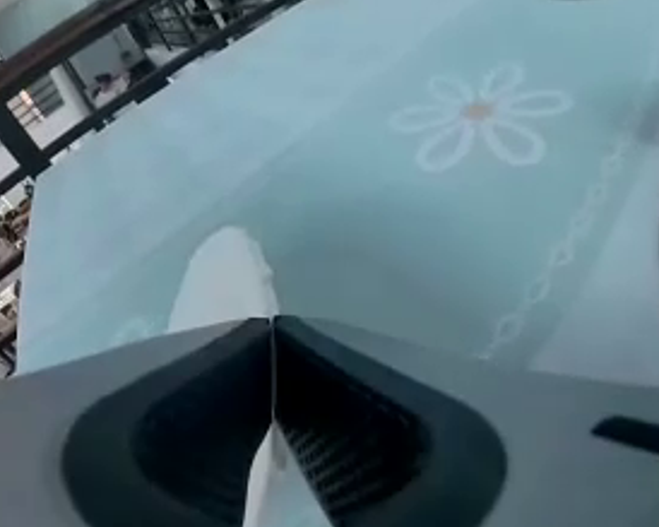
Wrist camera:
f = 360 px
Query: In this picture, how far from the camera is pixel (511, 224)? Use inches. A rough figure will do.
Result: 9 in.
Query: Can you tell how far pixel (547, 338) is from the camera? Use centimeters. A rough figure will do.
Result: 18 cm.
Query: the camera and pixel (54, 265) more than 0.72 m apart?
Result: No.
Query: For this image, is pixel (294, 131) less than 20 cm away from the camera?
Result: No.
